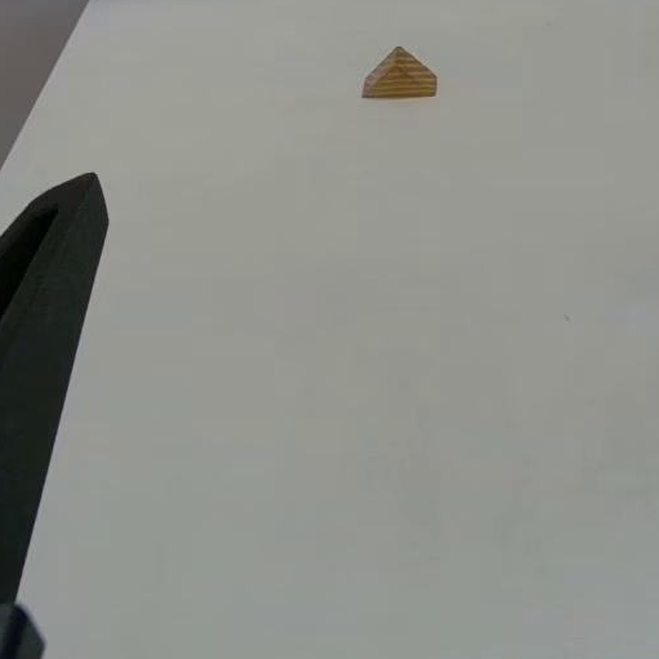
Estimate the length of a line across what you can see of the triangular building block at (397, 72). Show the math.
Physical size ≈ 4.1 cm
Edge pixels: (370, 72), (433, 72)
Size in pixels = 433 - 370 = 63 px
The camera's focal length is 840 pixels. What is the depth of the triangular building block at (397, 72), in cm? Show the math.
Distance from the camera = focal length × physical size / size in pixels = 840 × 4.1 / 63 = 54.7 cm
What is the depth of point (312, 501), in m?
0.329
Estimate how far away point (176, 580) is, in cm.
30.9
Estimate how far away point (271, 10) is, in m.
0.646
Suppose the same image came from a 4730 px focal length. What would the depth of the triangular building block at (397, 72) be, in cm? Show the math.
Distance from the camera = focal length × physical size / size in pixels = 4730 × 4.1 / 63 = 307.8 cm
